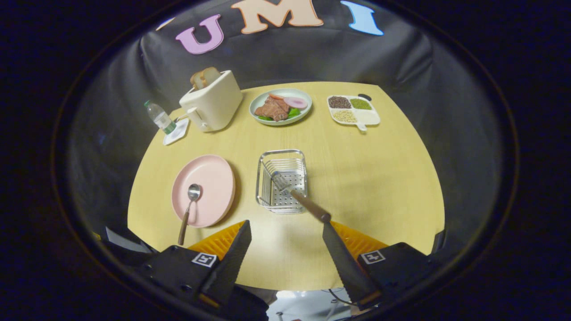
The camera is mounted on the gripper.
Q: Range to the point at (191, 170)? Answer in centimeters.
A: About 36.3 centimeters.
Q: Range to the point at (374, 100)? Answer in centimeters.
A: About 46.1 centimeters.
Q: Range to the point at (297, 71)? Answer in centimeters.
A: About 55.4 centimeters.
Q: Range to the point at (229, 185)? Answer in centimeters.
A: About 33.1 centimeters.
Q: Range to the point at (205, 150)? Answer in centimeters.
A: About 41.7 centimeters.
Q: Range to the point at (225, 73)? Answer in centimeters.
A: About 37.1 centimeters.
